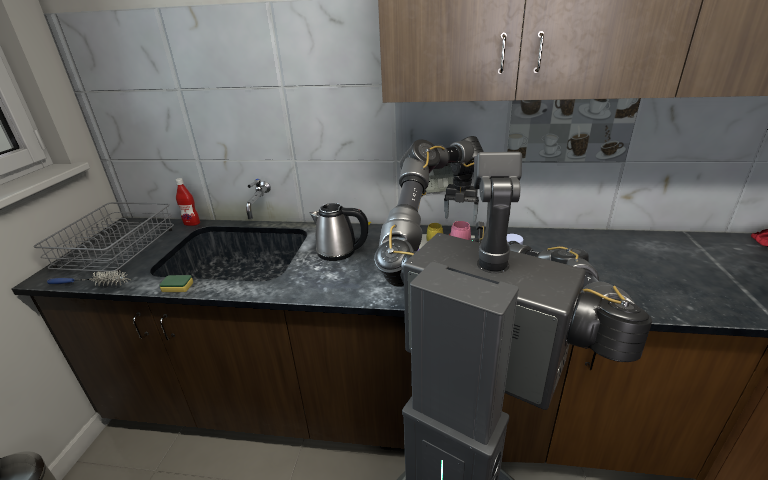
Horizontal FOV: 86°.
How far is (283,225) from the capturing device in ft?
6.35

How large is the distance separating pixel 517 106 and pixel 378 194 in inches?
26.16

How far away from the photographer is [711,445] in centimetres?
149.3

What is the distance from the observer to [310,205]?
1911 mm

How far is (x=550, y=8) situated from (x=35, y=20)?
190.2cm

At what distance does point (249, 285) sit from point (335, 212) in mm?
413

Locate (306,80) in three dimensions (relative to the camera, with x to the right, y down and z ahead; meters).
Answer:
(-0.306, -0.629, 1.641)

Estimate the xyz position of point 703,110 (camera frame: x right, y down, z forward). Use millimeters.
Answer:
(1149, -466, 1497)

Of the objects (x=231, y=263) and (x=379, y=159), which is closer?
(x=379, y=159)

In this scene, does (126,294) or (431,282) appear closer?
(431,282)

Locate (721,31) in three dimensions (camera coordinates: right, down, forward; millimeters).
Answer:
(916, -566, 1130)

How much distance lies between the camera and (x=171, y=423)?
6.221 ft

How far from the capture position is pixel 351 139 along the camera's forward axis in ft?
5.68

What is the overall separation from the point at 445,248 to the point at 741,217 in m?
1.46

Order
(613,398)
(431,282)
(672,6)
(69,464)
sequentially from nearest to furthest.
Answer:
(431,282) < (672,6) < (613,398) < (69,464)

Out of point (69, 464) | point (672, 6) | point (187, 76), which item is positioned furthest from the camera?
point (69, 464)

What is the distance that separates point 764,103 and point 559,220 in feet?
2.54

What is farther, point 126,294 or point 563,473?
point 563,473

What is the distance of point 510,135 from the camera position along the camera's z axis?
163.4 cm

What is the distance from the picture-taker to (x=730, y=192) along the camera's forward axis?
5.323 feet

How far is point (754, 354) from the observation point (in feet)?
4.20

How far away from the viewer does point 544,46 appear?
1.21 metres

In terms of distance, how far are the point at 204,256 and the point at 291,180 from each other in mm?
586
